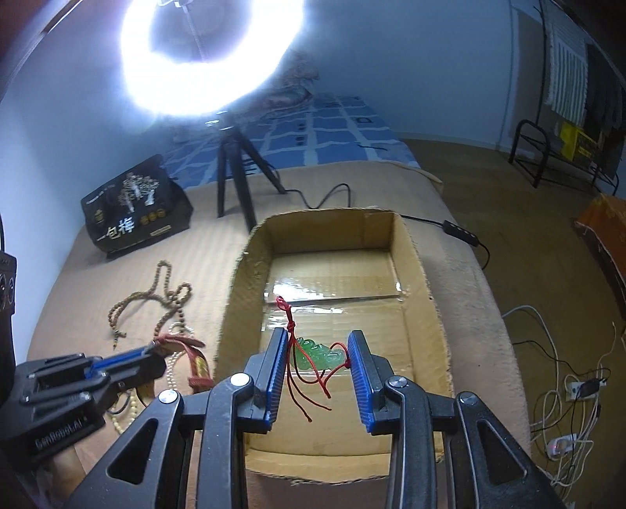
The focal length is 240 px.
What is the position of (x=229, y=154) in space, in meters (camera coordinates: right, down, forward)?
(-0.123, -0.170, 0.304)

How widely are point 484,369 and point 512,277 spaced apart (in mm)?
678

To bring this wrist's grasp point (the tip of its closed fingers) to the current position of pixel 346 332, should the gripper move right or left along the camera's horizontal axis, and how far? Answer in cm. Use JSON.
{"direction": "right", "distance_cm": 3.1}

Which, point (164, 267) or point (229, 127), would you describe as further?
point (164, 267)

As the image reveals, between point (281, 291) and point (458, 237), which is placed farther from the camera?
point (458, 237)

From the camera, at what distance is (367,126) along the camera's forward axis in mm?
724

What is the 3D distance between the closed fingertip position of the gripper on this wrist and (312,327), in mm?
125

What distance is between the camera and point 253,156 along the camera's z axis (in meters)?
0.35

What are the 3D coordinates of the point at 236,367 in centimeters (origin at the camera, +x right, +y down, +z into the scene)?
(-7.1, 8.6, 19.7)

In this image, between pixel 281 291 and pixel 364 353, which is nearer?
pixel 364 353

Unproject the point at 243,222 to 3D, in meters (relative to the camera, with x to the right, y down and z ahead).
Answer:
(-0.123, -0.085, 0.399)

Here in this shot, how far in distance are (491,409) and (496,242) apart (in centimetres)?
82.8

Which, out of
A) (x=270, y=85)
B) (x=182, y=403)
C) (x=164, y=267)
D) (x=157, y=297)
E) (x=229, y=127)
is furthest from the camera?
(x=270, y=85)

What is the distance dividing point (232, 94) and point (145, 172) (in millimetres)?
224

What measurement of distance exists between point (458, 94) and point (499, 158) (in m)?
0.55

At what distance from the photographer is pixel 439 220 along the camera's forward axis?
356 mm

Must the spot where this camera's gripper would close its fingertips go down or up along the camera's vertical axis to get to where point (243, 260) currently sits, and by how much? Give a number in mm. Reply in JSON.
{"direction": "up", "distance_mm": 48}

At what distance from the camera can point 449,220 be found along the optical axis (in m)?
0.36

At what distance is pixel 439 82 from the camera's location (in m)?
1.06

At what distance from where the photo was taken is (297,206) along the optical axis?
0.41m

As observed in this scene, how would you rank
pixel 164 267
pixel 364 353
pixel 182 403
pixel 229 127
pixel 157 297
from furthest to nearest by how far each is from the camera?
pixel 164 267
pixel 157 297
pixel 229 127
pixel 364 353
pixel 182 403

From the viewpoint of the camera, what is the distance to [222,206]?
41.1 centimetres

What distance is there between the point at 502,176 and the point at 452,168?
38.1 centimetres

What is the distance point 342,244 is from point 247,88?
245mm

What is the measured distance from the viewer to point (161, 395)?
0.07m

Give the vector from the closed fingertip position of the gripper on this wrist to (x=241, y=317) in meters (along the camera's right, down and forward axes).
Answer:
(-0.072, 0.008, 0.097)

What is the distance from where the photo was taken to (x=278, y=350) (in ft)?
0.34
